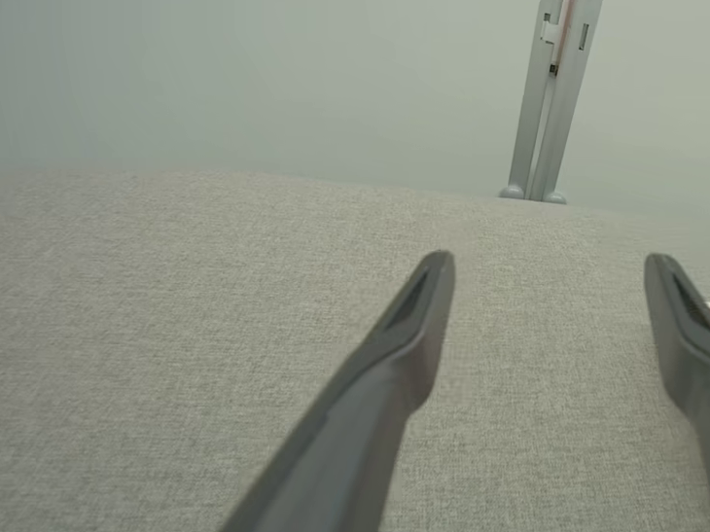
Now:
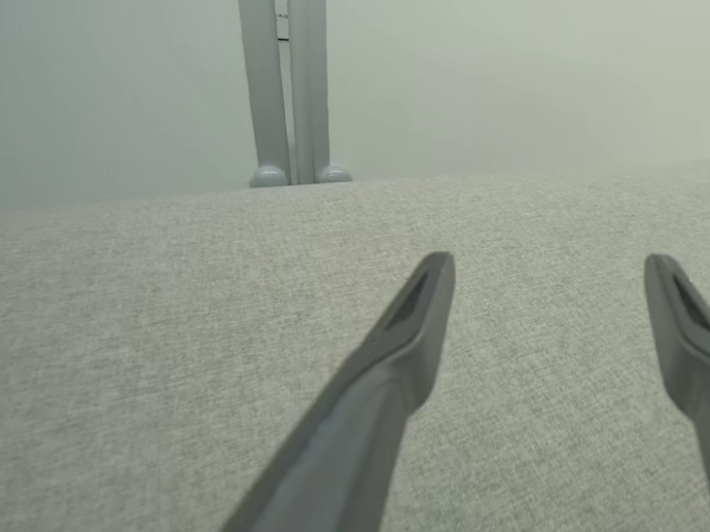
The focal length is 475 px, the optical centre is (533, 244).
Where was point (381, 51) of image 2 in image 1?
[610, 114]
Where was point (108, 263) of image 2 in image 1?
[489, 226]
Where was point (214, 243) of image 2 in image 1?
[534, 227]
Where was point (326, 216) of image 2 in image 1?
[588, 225]
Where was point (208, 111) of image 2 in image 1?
[487, 141]
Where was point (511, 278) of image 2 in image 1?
[697, 283]
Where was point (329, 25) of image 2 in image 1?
[579, 94]
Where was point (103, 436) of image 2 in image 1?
[514, 297]
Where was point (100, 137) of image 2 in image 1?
[421, 148]
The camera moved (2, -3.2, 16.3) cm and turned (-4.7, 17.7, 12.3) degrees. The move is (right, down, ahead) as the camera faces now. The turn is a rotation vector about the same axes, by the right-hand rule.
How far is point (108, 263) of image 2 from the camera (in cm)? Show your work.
In image 1: (489, 226)
Lens distortion: too large to triangulate
Estimated depth ≈ 18.9 cm
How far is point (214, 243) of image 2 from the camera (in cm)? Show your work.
In image 1: (534, 227)
Lens distortion: small
Corrected for the turn = (534, 227) rotated by (4.7, -17.7, -12.3) degrees = (375, 203)
Disparity in x = 375 - 214 = 161 px
Pixels from centre = 375 - 533 = -158 px
Depth = (focal length * move right - pixels from centre * move ahead) / disparity = (475 * 2 - (-158) * 16.3) / 161 = (950 - (-2575.4)) / 161 = 3525.4 / 161 = 21.9 cm
